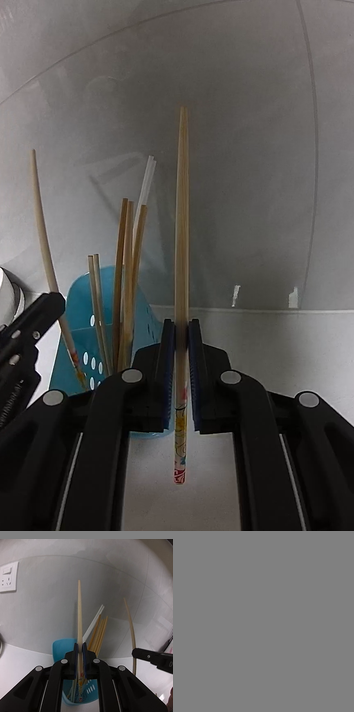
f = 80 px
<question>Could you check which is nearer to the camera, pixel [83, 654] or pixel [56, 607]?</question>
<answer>pixel [83, 654]</answer>
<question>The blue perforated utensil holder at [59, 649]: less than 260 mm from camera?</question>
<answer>Yep.</answer>
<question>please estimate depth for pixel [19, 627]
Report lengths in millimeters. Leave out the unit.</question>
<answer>204</answer>
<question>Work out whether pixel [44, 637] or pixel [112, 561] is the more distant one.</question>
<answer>pixel [44, 637]</answer>
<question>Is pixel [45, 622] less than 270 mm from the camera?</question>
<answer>Yep.</answer>
